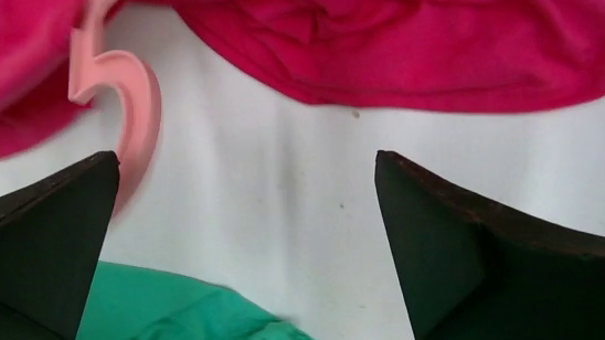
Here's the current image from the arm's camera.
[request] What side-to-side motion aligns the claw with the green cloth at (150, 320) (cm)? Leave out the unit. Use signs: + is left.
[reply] 8.6
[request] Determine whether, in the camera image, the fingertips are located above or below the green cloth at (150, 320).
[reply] above
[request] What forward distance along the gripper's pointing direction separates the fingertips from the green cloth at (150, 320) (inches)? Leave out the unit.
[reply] 0.4
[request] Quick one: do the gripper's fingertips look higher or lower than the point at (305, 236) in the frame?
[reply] higher
